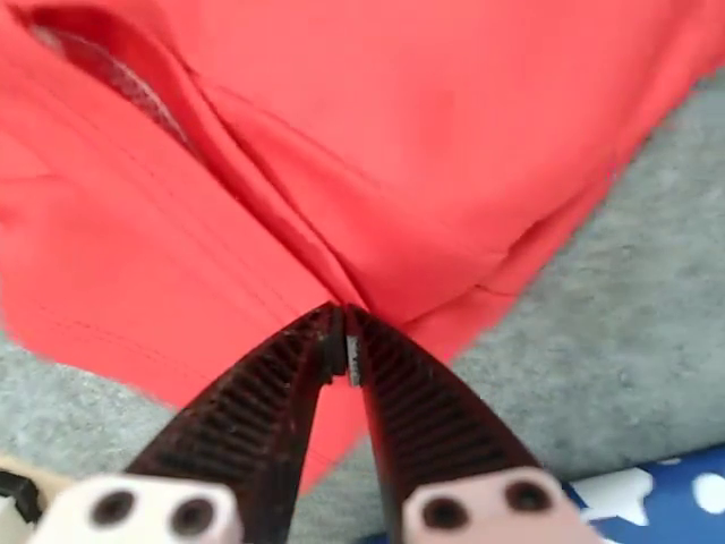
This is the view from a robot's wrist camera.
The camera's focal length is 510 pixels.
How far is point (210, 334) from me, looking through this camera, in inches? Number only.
6.0
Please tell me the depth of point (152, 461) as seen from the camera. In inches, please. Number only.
3.3
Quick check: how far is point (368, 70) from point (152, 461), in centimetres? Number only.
8.8
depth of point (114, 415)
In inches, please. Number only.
6.7
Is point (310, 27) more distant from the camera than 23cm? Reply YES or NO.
NO
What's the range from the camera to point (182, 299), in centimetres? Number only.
14.7
